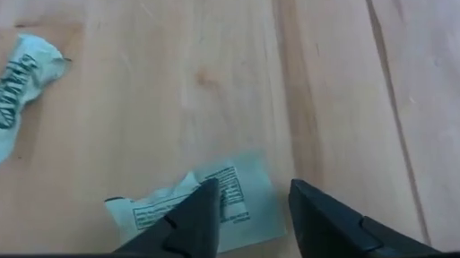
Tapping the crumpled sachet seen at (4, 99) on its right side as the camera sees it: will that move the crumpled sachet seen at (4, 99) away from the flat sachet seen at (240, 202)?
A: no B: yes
B: yes
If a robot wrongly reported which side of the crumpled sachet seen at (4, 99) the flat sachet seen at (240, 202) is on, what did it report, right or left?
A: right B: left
B: left
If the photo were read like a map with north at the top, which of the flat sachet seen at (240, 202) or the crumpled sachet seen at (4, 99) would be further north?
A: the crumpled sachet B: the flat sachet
A: the crumpled sachet
